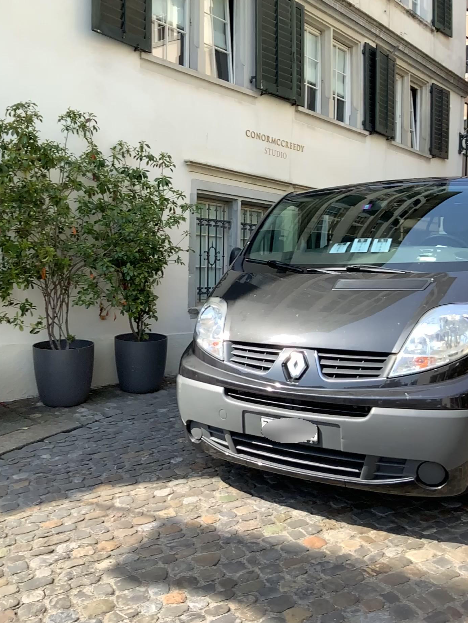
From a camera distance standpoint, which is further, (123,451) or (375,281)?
(123,451)

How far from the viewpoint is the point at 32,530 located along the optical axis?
106 inches

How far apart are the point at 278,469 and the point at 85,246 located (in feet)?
8.56

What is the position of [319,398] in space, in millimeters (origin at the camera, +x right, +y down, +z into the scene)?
(414, 422, 2624)

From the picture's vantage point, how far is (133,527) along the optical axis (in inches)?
106

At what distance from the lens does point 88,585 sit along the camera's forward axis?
2231 mm

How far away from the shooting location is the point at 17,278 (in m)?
4.37

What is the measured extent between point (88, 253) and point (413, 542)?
3.48 meters

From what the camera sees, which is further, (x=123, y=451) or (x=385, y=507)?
(x=123, y=451)

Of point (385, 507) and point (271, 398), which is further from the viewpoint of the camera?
point (385, 507)

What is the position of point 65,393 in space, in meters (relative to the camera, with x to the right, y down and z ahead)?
(-1.50, 0.73, 4.82)

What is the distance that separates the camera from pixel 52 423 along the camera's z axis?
172 inches

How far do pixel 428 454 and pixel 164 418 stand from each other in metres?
2.49

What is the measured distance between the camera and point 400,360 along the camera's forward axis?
2.56 metres

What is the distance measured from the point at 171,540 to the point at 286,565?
56 cm

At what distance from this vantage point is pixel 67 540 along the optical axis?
259 centimetres

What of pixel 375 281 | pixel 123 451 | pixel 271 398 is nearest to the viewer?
pixel 271 398

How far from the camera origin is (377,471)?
2985mm

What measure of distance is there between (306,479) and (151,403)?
2.11 metres

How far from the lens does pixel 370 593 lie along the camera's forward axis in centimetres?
217

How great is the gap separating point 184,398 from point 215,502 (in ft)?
2.13

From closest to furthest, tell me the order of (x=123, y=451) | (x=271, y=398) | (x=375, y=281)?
(x=271, y=398)
(x=375, y=281)
(x=123, y=451)

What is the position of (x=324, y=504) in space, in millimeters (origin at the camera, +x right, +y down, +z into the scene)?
(500, 1070, 2988)
